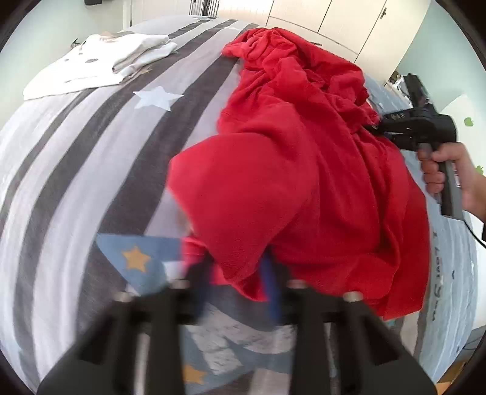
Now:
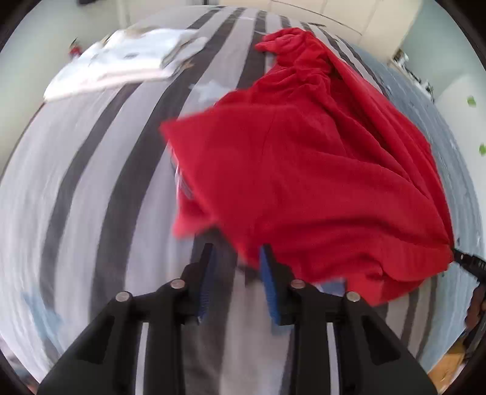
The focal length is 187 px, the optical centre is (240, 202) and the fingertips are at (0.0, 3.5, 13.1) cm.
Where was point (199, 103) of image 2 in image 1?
[134, 110]
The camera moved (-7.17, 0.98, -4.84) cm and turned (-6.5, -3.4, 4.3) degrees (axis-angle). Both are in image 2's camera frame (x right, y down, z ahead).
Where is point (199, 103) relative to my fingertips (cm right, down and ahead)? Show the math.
In image 1: (134, 110)
Lens distortion: too large to triangulate
Depth ≈ 22.4 cm
Right of the camera ≈ -5.5 cm
Down from the camera ≈ -13.4 cm
Offset = (right, down, depth) - fingertips = (-5.5, -13.4, 22.4) - (0.0, 3.5, 13.1) = (-5.5, -16.9, 9.3) cm
Between the fingers? no
